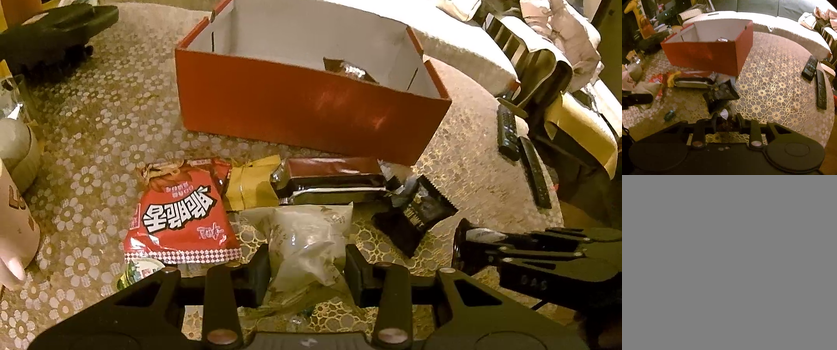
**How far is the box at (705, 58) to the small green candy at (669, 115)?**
173mm

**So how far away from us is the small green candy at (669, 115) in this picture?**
214mm

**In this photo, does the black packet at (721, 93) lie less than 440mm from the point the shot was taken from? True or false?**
true

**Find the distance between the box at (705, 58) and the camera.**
247mm

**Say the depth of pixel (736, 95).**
202mm

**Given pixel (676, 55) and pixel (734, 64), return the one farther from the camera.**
pixel (676, 55)

